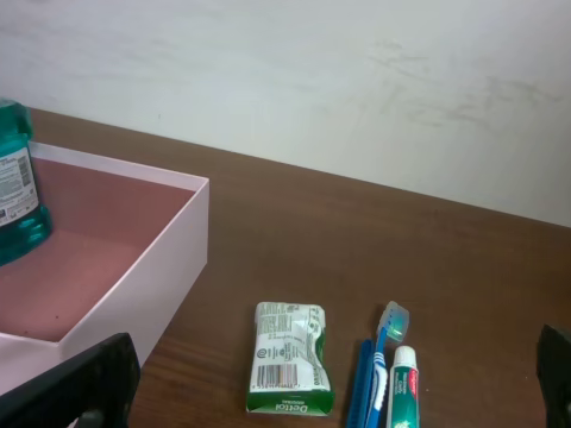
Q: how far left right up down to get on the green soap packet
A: Jog 2.1 centimetres to the left and 13.0 centimetres down.
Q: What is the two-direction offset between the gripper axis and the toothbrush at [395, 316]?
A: To line the gripper up with the toothbrush at [395, 316] in its own frame, it should move 6.3 centimetres to the right and 15.6 centimetres down.
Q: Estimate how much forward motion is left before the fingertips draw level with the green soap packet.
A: Looks like 10.1 centimetres.
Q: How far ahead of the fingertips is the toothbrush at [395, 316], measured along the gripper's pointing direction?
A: The toothbrush at [395, 316]: 20.3 centimetres.
